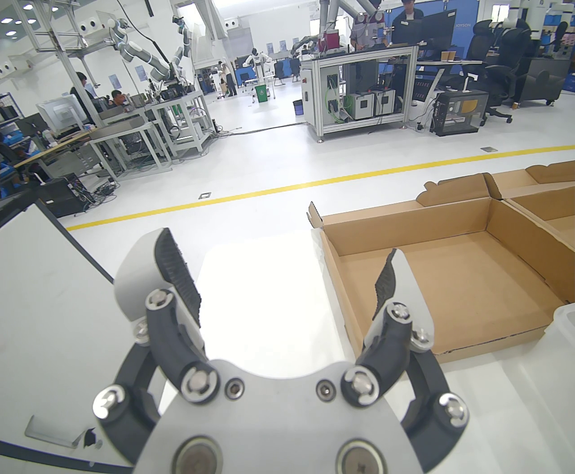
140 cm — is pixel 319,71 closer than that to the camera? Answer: no
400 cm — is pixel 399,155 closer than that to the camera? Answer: yes
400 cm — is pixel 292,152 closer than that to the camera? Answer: yes
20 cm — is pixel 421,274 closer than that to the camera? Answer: no
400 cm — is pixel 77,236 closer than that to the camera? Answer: yes
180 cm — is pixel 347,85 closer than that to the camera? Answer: no
